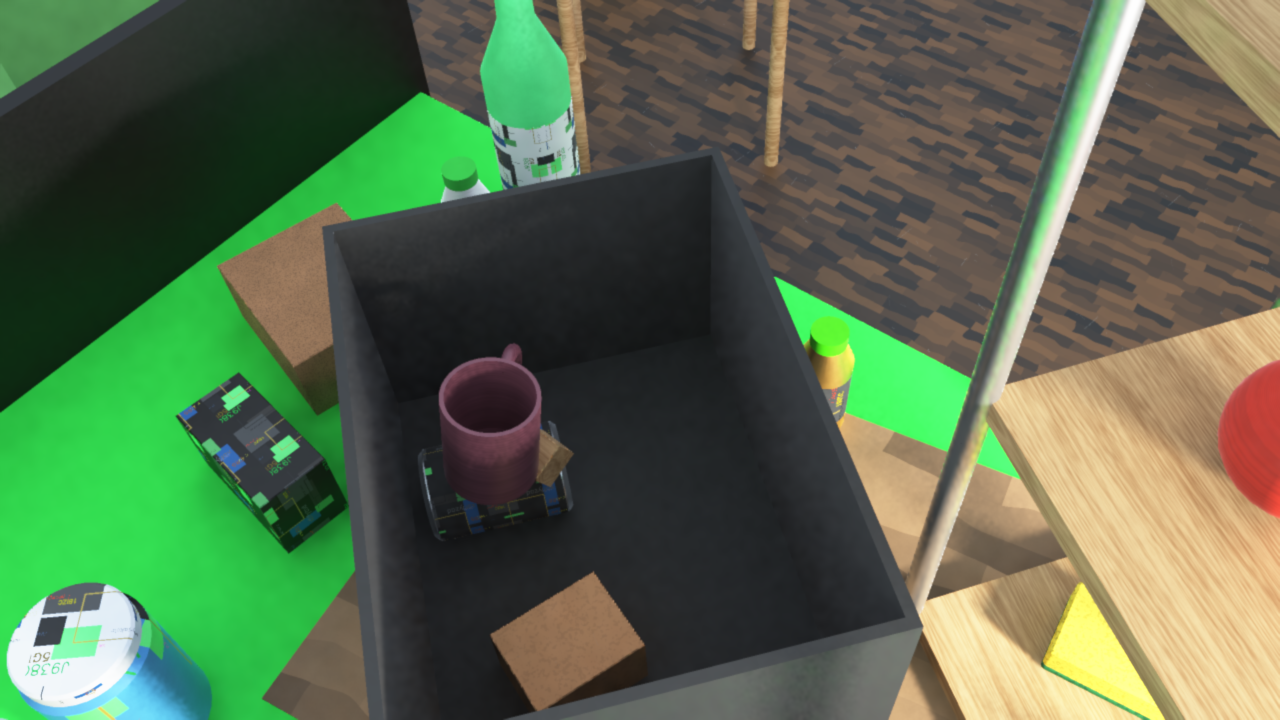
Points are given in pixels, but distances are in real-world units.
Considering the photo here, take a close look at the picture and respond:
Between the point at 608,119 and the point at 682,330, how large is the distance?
1.462 meters

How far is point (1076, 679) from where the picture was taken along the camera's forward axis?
781 millimetres

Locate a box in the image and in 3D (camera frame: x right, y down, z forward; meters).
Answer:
(264,461), at (-0.292, 0.079, 0.867)

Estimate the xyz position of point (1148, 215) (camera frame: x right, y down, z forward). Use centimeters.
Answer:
(97.3, -27.7, 213.6)

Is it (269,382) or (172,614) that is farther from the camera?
(269,382)

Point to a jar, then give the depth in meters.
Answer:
(103, 660), 0.704 meters

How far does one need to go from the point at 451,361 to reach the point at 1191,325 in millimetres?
1526

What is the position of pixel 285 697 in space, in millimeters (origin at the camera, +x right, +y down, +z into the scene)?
(-263, 250, 827)

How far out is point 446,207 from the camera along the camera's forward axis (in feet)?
2.686

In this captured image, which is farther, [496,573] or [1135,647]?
[496,573]

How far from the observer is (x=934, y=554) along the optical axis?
0.746 m

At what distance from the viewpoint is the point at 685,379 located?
983 mm

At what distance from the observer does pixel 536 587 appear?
0.868 meters

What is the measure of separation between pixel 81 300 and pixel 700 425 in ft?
1.880

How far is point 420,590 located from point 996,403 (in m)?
0.464

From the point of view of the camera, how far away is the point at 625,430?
953 mm

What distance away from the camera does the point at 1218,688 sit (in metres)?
0.507

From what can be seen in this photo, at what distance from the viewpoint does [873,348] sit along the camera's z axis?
1.001 metres

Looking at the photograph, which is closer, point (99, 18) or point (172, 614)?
point (172, 614)
